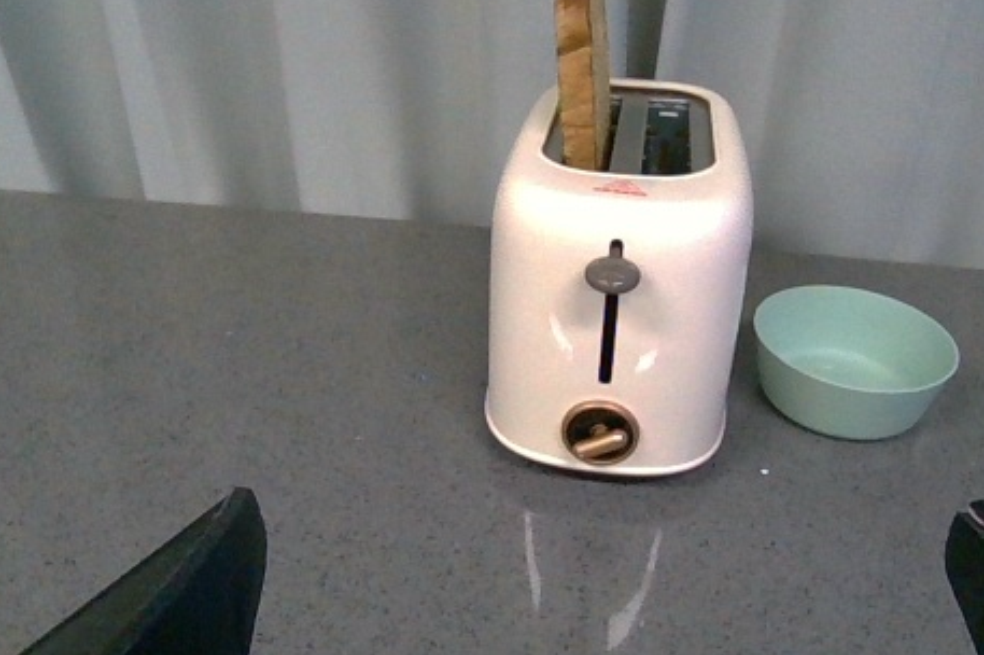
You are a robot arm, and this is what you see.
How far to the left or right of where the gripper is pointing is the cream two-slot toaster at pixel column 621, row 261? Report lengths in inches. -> 1.3 inches to the right
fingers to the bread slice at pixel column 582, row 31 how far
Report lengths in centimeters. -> approx. 35.6 centimeters
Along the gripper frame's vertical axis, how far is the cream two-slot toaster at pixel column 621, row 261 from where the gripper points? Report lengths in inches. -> 3.3 inches down
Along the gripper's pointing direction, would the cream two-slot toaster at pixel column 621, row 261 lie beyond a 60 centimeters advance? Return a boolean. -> false
